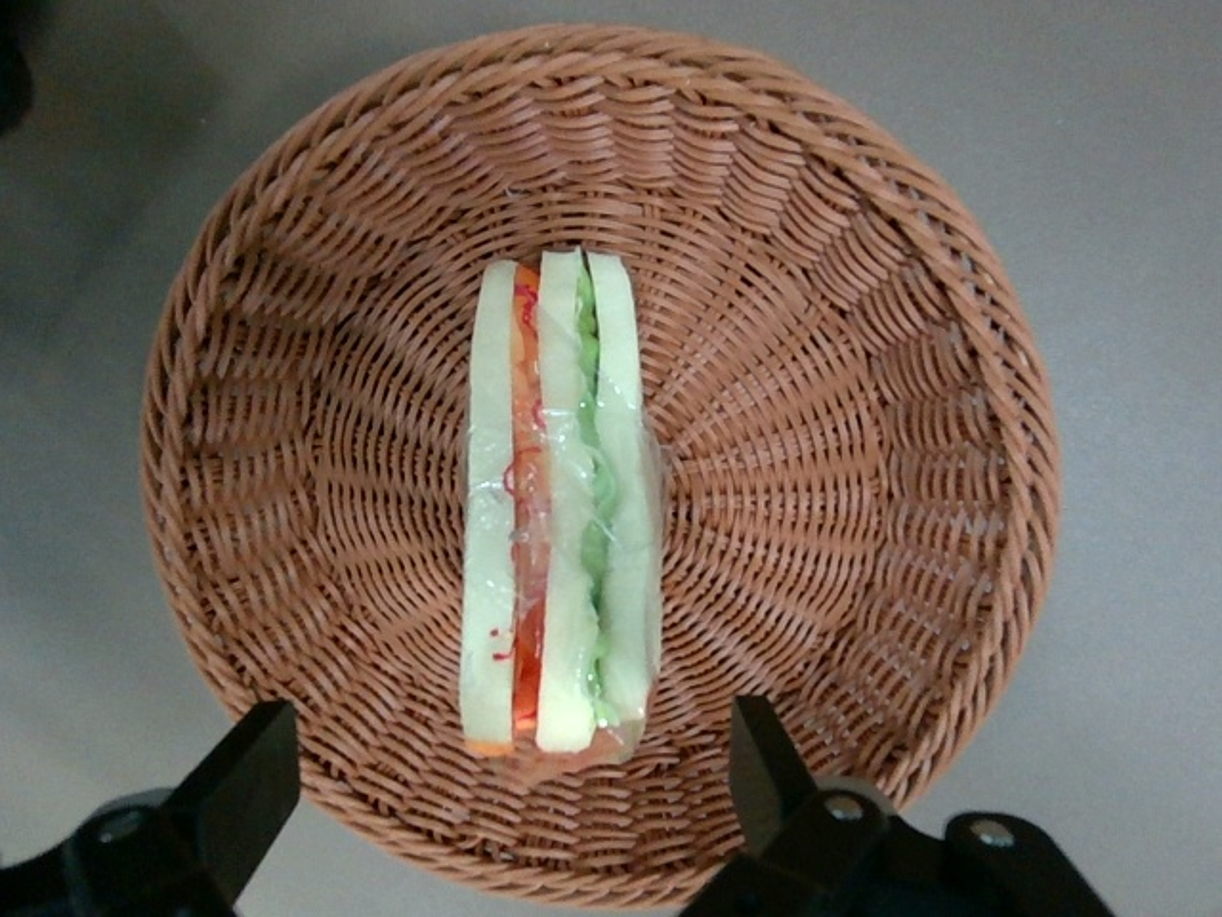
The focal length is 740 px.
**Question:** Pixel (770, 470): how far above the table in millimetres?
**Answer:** 20

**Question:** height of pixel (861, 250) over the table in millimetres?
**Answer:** 41

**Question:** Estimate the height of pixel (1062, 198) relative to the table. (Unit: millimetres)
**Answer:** 0

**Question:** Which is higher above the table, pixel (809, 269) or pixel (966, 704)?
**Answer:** pixel (966, 704)

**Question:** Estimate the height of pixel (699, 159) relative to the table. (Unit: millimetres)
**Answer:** 32

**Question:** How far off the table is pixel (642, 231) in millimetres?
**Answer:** 16

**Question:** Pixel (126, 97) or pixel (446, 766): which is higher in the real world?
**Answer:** pixel (446, 766)

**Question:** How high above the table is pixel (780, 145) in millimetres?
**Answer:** 51

